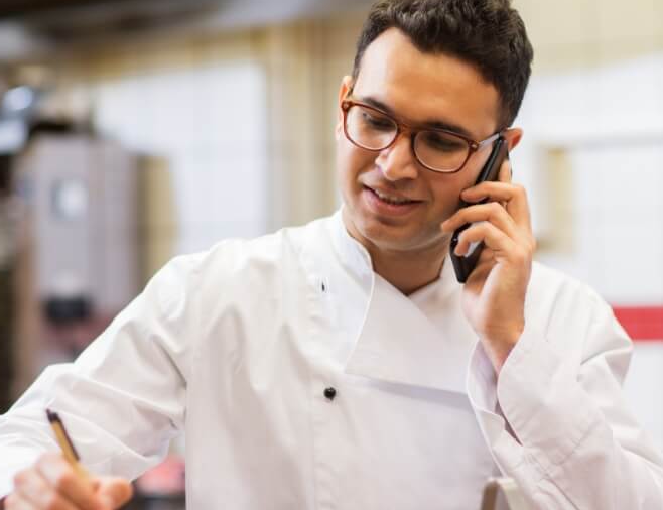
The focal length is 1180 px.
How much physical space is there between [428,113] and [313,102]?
262 centimetres

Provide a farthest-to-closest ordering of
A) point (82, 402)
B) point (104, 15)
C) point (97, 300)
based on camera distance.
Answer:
point (97, 300) → point (104, 15) → point (82, 402)

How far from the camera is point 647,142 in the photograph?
3481 mm

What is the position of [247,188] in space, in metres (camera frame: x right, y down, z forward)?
(-0.29, -0.23, 4.10)

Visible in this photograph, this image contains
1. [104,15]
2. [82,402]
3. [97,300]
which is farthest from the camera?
[97,300]

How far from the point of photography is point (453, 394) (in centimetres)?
149

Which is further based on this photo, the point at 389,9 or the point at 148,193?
the point at 148,193

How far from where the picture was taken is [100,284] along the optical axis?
4118mm

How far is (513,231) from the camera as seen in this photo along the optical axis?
1.49m

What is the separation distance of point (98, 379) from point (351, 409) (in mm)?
317

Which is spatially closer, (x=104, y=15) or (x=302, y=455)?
(x=302, y=455)

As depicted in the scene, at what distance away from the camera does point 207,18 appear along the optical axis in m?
3.45

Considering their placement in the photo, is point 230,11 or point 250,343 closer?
point 250,343

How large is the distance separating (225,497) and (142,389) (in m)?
0.17

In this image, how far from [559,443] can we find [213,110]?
299cm

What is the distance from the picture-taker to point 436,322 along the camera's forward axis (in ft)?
5.13

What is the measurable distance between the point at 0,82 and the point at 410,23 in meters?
3.42

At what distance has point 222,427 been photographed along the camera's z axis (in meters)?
1.52

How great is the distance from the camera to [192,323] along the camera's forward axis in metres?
1.54

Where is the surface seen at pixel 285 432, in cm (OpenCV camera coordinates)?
(-6, 22, 149)

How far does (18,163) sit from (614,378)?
9.97 ft

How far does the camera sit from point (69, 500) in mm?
954

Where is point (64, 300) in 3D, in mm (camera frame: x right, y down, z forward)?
(-916, 158, 4038)
